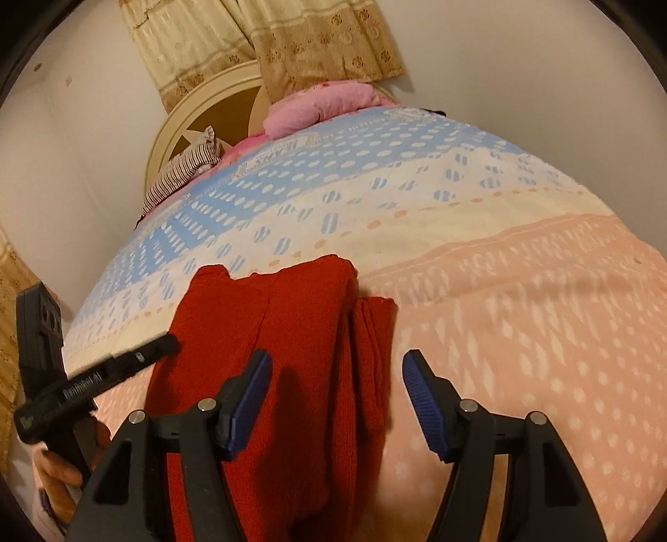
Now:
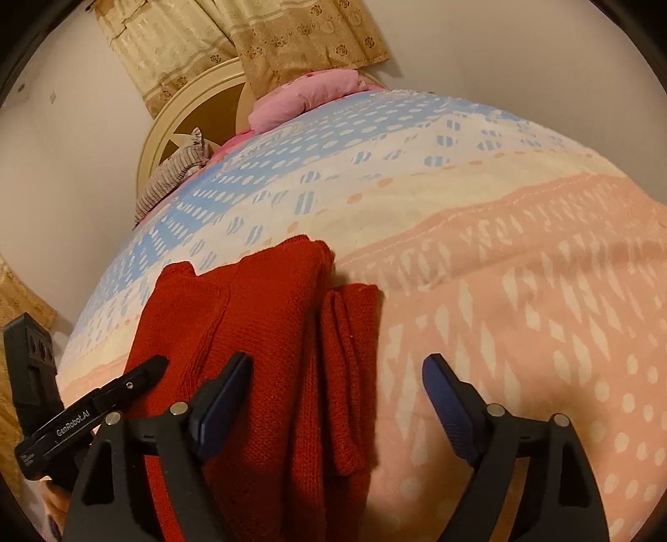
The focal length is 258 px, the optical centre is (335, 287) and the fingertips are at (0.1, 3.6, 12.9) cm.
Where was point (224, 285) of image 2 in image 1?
[263, 291]
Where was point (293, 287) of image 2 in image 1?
[326, 296]
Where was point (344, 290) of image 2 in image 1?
[368, 300]
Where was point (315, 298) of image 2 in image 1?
[344, 306]
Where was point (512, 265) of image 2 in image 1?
[495, 291]
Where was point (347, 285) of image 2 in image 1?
[369, 297]
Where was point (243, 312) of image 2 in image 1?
[280, 315]
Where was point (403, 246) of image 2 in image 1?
[414, 270]
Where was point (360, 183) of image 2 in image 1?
[378, 211]
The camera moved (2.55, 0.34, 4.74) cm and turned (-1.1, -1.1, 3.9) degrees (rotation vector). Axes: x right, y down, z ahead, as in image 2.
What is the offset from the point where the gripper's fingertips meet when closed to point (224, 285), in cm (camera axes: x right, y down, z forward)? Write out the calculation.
In image 1: (263, 291)
Lens distortion: too large to triangulate
Depth by eye ≈ 15.6 cm
Right of the camera ≈ -7.1 cm
Down from the camera ≈ -0.1 cm
Offset = (right, down, depth) − fingertips = (-7.1, -0.1, 15.6) − (0.1, 3.6, 12.9) = (-7.2, -3.7, 2.7) cm
Between the fingers? no
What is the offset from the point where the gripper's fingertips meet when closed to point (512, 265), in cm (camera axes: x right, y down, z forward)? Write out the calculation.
In image 1: (495, 291)
Lens distortion: too large to triangulate
Depth by eye ≈ 11.9 cm
Right of the camera ≈ 10.0 cm
Down from the camera ≈ -1.2 cm
Offset = (right, down, depth) − fingertips = (10.0, -1.2, 11.9) − (0.1, 3.6, 12.9) = (9.9, -4.8, -1.0) cm
Between the fingers? no
